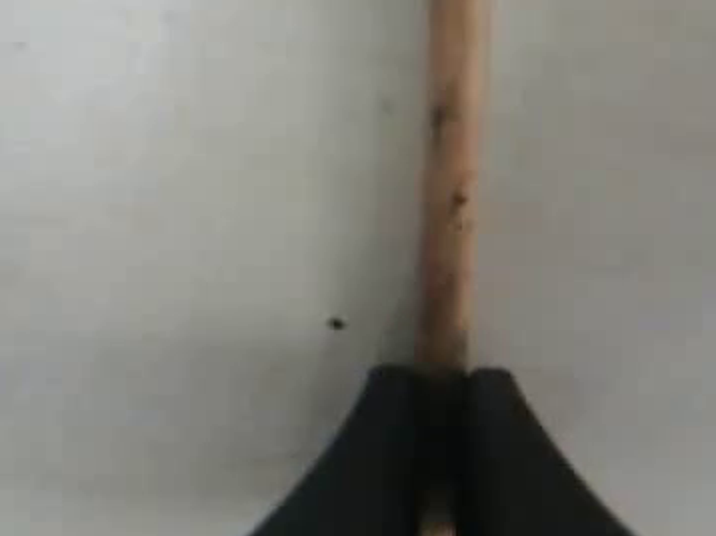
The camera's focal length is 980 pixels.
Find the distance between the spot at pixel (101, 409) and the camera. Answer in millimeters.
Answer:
122
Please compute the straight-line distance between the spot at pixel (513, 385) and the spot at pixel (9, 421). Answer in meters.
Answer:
0.060
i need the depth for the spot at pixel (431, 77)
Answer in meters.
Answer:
0.107
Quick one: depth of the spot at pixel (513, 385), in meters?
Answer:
0.112
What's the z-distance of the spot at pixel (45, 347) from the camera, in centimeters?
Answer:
11.9
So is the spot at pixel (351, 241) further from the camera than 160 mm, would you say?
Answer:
Nope
